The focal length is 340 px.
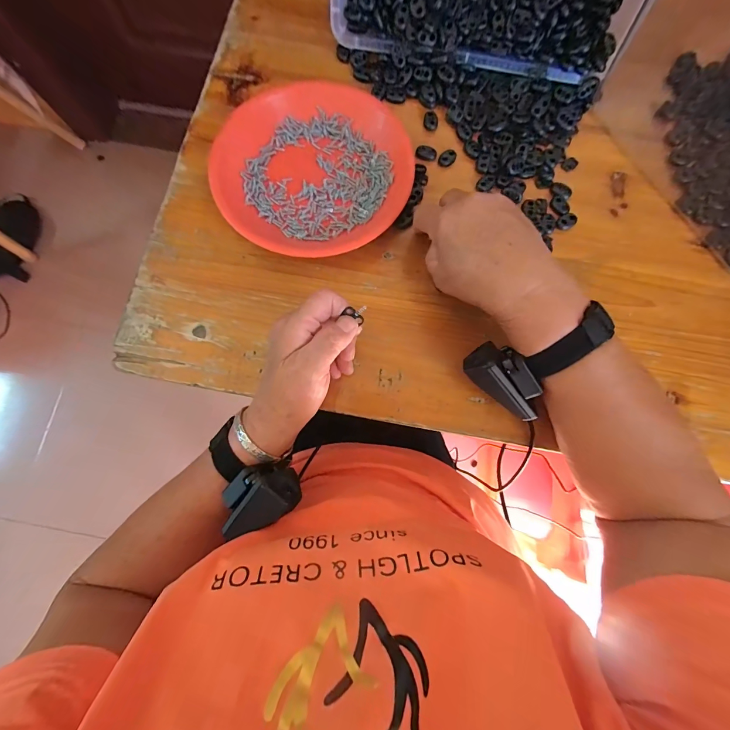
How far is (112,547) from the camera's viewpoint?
274 millimetres

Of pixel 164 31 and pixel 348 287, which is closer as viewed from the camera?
pixel 348 287

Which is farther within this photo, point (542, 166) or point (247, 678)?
point (542, 166)

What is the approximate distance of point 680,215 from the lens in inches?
13.76

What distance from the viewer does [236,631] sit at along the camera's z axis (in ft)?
0.602

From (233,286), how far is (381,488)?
0.238 metres

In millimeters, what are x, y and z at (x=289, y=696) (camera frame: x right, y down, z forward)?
(-36, 157, 160)

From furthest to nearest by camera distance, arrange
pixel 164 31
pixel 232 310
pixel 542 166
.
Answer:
1. pixel 164 31
2. pixel 542 166
3. pixel 232 310

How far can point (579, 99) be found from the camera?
14.54 inches

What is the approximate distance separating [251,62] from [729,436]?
0.632 metres

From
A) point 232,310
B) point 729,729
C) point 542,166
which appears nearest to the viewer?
point 729,729

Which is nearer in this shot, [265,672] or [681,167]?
[265,672]

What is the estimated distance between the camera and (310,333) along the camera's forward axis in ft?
0.822

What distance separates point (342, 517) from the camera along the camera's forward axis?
0.259 m

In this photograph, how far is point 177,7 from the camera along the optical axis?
1076mm

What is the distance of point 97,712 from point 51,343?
178.0cm

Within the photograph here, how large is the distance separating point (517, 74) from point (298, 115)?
0.240 meters

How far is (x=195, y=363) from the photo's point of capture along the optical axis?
1.040ft

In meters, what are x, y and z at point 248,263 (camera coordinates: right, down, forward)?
(-0.116, -0.101, 0.335)

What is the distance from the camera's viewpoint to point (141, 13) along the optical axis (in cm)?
104.2

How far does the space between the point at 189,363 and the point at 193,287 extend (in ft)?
0.246

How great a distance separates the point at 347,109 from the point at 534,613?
0.456 meters

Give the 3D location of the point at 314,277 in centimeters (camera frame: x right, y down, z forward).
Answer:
(-5.0, -8.7, 33.3)
